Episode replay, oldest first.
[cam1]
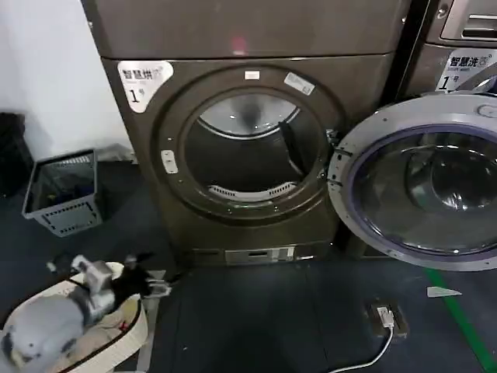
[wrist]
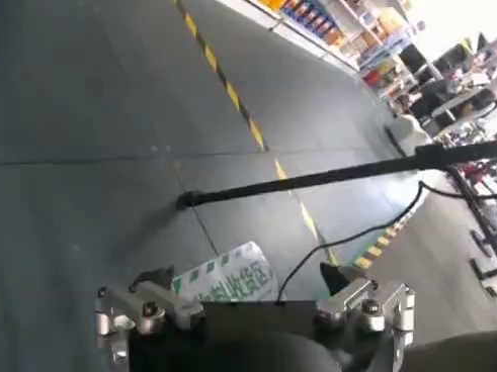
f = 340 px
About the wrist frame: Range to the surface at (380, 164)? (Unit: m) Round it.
0.5 m.
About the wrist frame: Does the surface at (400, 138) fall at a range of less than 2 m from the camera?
No.
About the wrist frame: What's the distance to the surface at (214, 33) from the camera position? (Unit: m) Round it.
1.6 m.
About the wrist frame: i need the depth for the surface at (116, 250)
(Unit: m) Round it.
0.6 m.
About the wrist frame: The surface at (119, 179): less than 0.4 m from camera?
No.
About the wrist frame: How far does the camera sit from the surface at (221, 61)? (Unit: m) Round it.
1.4 m.
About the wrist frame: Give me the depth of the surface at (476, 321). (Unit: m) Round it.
2.1 m.
